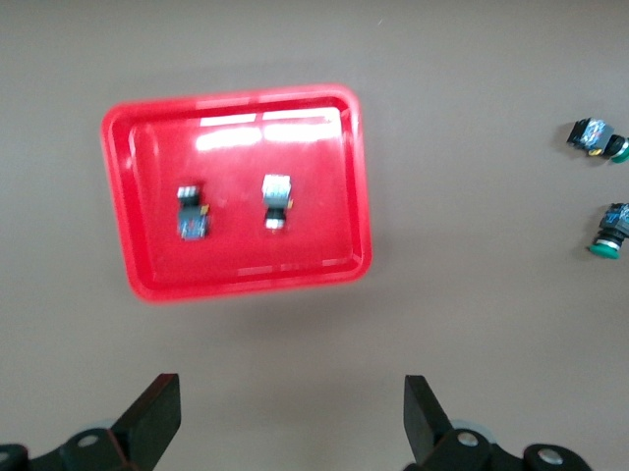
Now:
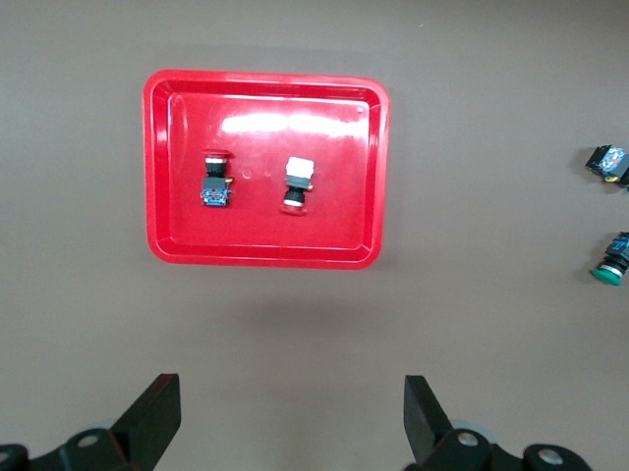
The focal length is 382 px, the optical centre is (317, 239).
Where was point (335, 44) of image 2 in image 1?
[295, 53]
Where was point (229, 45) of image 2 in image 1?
[184, 69]
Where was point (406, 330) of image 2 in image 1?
[409, 334]
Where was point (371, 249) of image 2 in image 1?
[361, 258]
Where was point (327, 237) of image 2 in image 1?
[315, 252]
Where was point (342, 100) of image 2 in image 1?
[311, 109]
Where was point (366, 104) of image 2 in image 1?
[336, 110]
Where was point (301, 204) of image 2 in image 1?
[283, 223]
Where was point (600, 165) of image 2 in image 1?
[582, 139]
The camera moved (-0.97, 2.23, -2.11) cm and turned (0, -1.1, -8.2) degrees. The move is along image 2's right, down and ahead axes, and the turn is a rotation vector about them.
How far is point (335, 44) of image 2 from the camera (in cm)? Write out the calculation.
In image 1: (295, 53)
Lens distortion: small
Corrected for the turn = (295, 53) rotated by (0, 1.1, 8.2) degrees = (329, 52)
Disparity in y = 52 − 44 = 8 px, too small to triangulate
Depth by eye ≈ 52.4 cm
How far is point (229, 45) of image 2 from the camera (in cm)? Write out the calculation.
In image 1: (184, 69)
Lens distortion: small
Corrected for the turn = (184, 69) rotated by (0, 1.1, 8.2) degrees = (218, 53)
Disparity in x = 218 − 229 = -11 px
Pixels from centre = 218 − 317 = -99 px
Depth = (focal length × move right − pixels from centre × move ahead) ÷ disparity = (382 × (-0.97) − (-99) × (-2.11)) ÷ (-11) = (-370.54 − 208.89) ÷ (-11) = -579.43 ÷ (-11) = 52.7 cm
